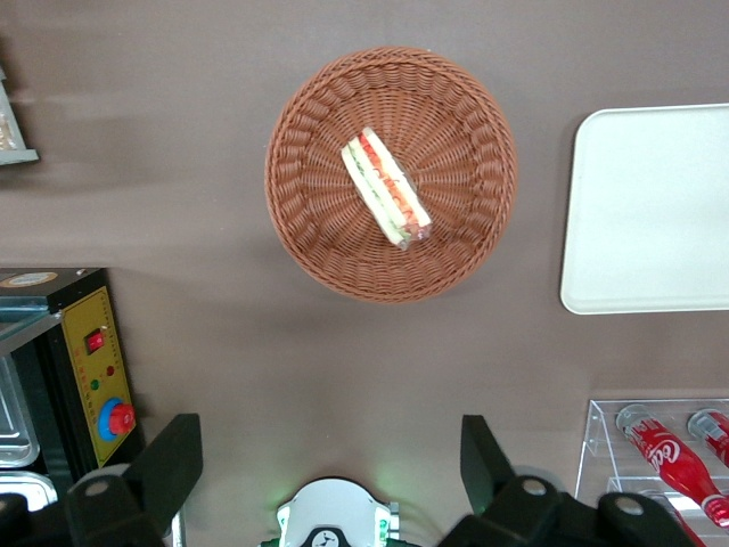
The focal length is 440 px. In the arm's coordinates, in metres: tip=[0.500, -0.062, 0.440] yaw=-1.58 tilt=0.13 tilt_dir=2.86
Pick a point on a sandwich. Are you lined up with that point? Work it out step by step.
Sandwich: pixel (387, 188)
Spot straight below the gripper: (367, 224)
Offset right in the image: about 0.025 m
Offset up in the image: about 0.053 m
Image right, in the arm's axes = (cos(yaw), sin(yaw)) = (cos(-1.58), sin(-1.58)) = (-0.009, -1.000)
Image up, in the arm's axes = (-sin(yaw), cos(yaw)) = (1.000, -0.009)
Move = offset right * image right + offset up * image up = 0.025 * (-0.009, -1.000) + 0.053 * (1.000, -0.009) = (0.053, -0.025) m
Target = tip + move = (0.500, -0.062) + (0.053, -0.025) = (0.553, -0.087) m
Distance to move = sqrt(0.053^2 + (-0.025)^2) = 0.059 m
Lined up (within 0.02 m)? 0.059 >= 0.02, so no
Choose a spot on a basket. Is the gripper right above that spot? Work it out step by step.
Basket: pixel (309, 217)
Spot straight below the gripper: (367, 224)
Offset right in the image: about -0.075 m
Offset up in the image: about 0.010 m
Image right, in the arm's axes = (cos(yaw), sin(yaw)) = (cos(-1.58), sin(-1.58)) = (-0.009, -1.000)
Image up, in the arm's axes = (-sin(yaw), cos(yaw)) = (1.000, -0.009)
Move = offset right * image right + offset up * image up = -0.075 * (-0.009, -1.000) + 0.010 * (1.000, -0.009) = (0.011, 0.075) m
Target = tip + move = (0.500, -0.062) + (0.011, 0.075) = (0.511, 0.013) m
Distance to move = sqrt(0.011^2 + 0.075^2) = 0.076 m
Lined up (within 0.02 m)? 0.076 >= 0.02, so no
